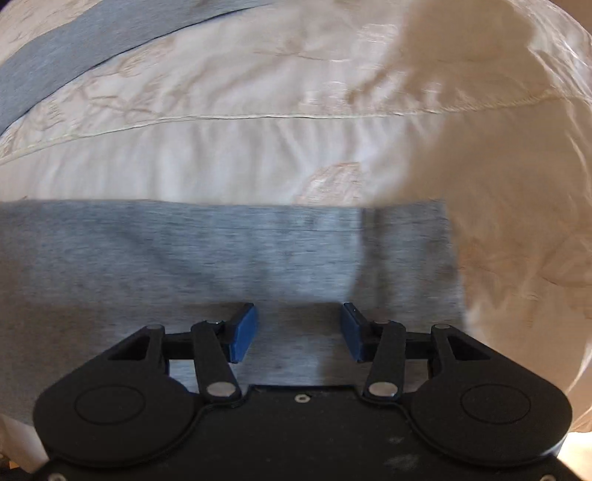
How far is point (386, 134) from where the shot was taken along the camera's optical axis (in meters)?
0.155

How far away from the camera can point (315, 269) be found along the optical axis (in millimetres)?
131

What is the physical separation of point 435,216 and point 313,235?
0.068 m

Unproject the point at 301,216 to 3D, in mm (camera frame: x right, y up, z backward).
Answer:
(-1, 14, -138)

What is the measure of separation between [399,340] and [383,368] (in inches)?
0.63

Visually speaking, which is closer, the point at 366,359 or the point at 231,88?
the point at 366,359

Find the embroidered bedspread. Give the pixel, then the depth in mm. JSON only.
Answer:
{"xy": [258, 156], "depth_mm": 143}

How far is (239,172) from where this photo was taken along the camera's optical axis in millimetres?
140

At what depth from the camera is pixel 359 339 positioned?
0.284 feet

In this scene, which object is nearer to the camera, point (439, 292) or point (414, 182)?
point (439, 292)

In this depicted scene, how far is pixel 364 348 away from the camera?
0.084m

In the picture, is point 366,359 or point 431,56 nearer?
point 366,359

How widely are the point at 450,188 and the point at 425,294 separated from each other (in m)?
0.064

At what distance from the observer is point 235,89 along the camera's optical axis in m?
0.153

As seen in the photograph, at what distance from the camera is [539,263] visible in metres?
0.111

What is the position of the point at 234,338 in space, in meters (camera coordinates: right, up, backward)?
(-0.023, -0.032, -0.085)

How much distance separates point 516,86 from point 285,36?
18.1 centimetres

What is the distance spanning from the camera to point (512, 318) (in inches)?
4.52
